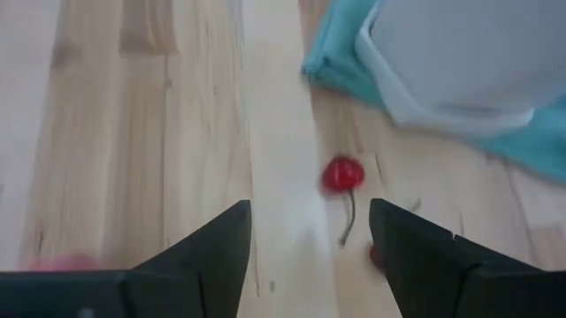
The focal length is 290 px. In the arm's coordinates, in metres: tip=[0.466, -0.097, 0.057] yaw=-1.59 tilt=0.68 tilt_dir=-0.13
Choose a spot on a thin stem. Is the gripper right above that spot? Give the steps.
Thin stem: at (342, 239)
Going straight down, the gripper lands at: (292, 226)
Offset right in the image ≈ 0.031 m
Offset up in the image ≈ -0.008 m
Image right, in the arm's axes = (cos(yaw), sin(yaw)) = (cos(-1.59), sin(-1.59)) = (-0.019, -1.000)
Image up, in the arm's axes = (-sin(yaw), cos(yaw)) = (1.000, -0.019)
Move = offset right × image right + offset up × image up = 0.031 × (-0.019, -1.000) + (-0.008) × (1.000, -0.019) = (-0.009, -0.031) m
Target = tip + move = (0.466, -0.097) + (-0.009, -0.031) = (0.457, -0.128) m
Length of the move = √((-0.009)² + (-0.031)²) = 0.032 m
Lined up (within 0.02 m)? 0.032 ≥ 0.02, so no
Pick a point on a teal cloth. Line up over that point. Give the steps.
Teal cloth: at (533, 146)
Going straight down, the gripper lands at: (292, 226)
Offset right in the image ≈ 0.159 m
Offset up in the image ≈ 0.051 m
Image right, in the arm's axes = (cos(yaw), sin(yaw)) = (cos(-1.59), sin(-1.59)) = (-0.019, -1.000)
Image up, in the arm's axes = (-sin(yaw), cos(yaw)) = (1.000, -0.019)
Move = offset right × image right + offset up × image up = 0.159 × (-0.019, -1.000) + 0.051 × (1.000, -0.019) = (0.048, -0.160) m
Target = tip + move = (0.466, -0.097) + (0.048, -0.160) = (0.514, -0.257) m
Length of the move = √(0.048² + (-0.160)²) = 0.167 m
Already lined up (within 0.02 m)? 0.167 ≥ 0.02, so no
